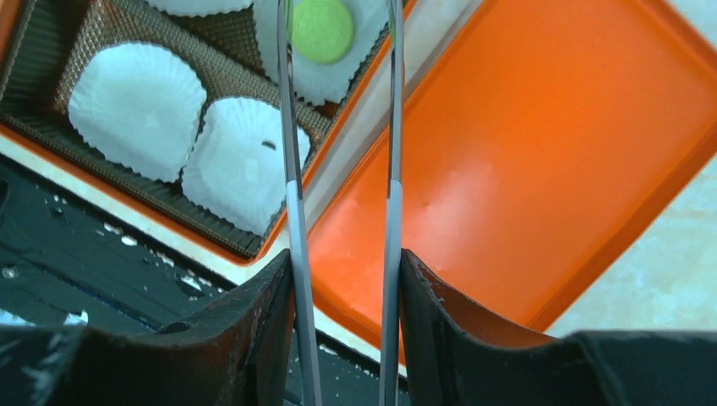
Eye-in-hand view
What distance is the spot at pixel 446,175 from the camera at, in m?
0.284 m
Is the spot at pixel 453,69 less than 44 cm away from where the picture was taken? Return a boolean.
True
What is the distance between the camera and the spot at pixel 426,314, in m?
0.087 m
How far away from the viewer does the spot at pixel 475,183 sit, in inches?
11.2 in
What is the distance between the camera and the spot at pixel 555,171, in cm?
28.3 cm
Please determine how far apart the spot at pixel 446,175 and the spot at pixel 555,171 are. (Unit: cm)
8.5 cm
